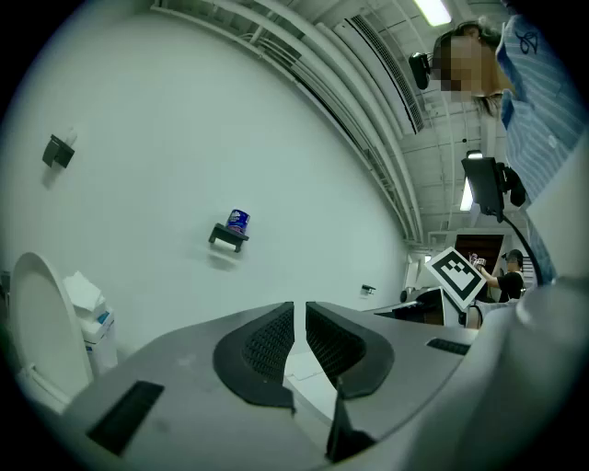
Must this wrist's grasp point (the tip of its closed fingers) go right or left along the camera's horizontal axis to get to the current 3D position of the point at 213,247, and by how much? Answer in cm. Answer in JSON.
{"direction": "left", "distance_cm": 43.1}

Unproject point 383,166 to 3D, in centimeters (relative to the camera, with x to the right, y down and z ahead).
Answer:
(117.0, -92.2, 159.7)

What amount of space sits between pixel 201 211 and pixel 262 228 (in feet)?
1.16

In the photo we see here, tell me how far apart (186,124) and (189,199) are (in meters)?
0.43

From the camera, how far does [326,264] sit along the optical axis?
117.2cm

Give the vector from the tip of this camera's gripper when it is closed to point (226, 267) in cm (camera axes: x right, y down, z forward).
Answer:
(-38.1, 12.0, 57.7)

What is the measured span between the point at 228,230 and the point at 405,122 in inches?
73.87

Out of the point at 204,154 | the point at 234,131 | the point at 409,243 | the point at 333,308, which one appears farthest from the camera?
the point at 409,243

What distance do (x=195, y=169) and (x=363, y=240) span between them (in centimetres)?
175.2

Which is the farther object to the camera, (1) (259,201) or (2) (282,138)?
(2) (282,138)

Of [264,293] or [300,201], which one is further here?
[300,201]

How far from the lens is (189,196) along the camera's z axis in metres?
0.57

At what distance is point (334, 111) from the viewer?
1146 millimetres

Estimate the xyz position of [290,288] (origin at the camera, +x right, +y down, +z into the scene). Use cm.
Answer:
(-4.5, 37.7, 93.9)

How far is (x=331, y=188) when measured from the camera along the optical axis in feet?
4.03

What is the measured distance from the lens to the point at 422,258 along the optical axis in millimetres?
3520

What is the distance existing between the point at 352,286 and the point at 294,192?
1.22m

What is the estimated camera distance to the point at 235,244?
71.3cm

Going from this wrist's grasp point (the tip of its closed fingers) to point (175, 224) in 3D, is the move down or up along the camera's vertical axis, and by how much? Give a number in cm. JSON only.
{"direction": "up", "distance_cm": 10.5}

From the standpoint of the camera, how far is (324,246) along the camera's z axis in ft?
3.80

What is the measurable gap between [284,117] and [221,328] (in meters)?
1.30

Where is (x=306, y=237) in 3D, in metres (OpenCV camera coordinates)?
(0.076, 0.022, 1.037)

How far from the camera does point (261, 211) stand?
2.674 ft

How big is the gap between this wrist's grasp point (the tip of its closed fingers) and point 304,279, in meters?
0.95

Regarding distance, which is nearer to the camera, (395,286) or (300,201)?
(300,201)

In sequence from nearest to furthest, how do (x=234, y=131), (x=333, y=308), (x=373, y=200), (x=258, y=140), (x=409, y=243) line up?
(x=333, y=308) < (x=234, y=131) < (x=258, y=140) < (x=373, y=200) < (x=409, y=243)

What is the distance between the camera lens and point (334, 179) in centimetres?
126.1
